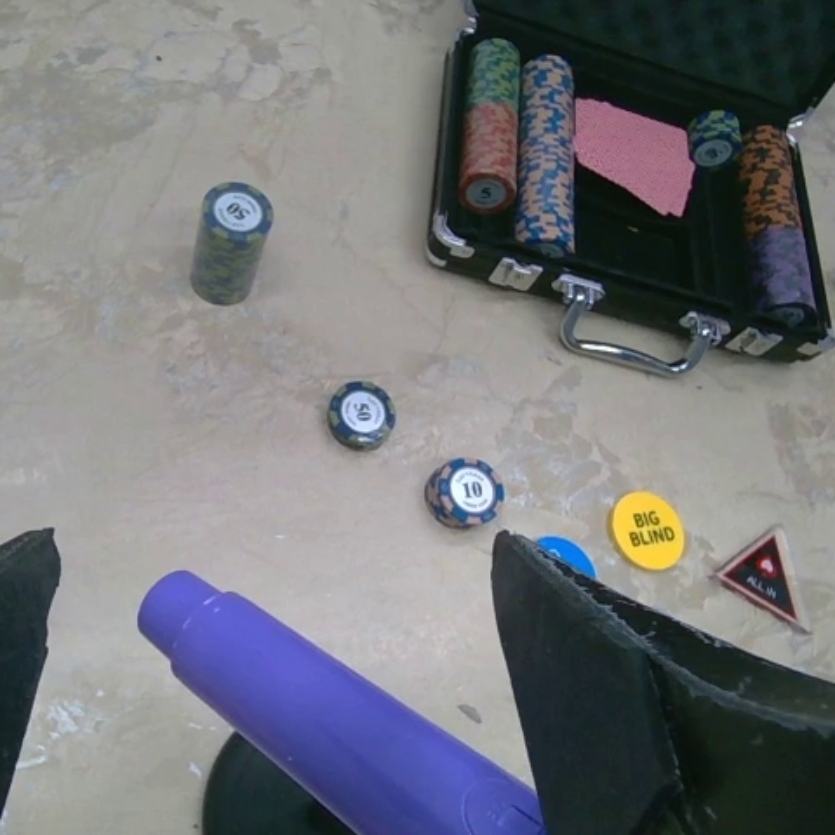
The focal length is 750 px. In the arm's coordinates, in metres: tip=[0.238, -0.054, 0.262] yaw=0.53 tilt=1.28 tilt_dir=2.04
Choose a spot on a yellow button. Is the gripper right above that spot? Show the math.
Yellow button: pixel (642, 517)
Where the gripper would land: (230, 615)
Error right in the image ≈ 0.274 m
Error up in the image ≈ 0.102 m
Image right, in the arm's axes = (cos(yaw), sin(yaw)) = (cos(0.53), sin(0.53)) = (0.863, 0.506)
Image up, in the arm's axes = (-sin(yaw), cos(yaw)) = (-0.506, 0.863)
Move = error right · image right + error up · image up = 0.274 · (0.863, 0.506) + 0.102 · (-0.506, 0.863) = (0.185, 0.227) m
Goal = tip + move = (0.238, -0.054) + (0.185, 0.227) = (0.423, 0.173) m
Length of the move = √(0.185² + 0.227²) = 0.293 m
Lined up (within 0.02 m)? 0.293 ≥ 0.02, so no
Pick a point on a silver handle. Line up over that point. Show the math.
Silver handle: pixel (581, 291)
Where the gripper would land: (230, 615)
Error right in the image ≈ 0.236 m
Error up in the image ≈ 0.244 m
Image right, in the arm's axes = (cos(yaw), sin(yaw)) = (cos(0.53), sin(0.53)) = (0.863, 0.506)
Image up, in the arm's axes = (-sin(yaw), cos(yaw)) = (-0.506, 0.863)
Move = error right · image right + error up · image up = 0.236 · (0.863, 0.506) + 0.244 · (-0.506, 0.863) = (0.080, 0.330) m
Goal = tip + move = (0.238, -0.054) + (0.080, 0.330) = (0.318, 0.276) m
Length of the move = √(0.080² + 0.330²) = 0.340 m
Lined up before moving (within 0.02 m)? 0.340 ≥ 0.02, so no
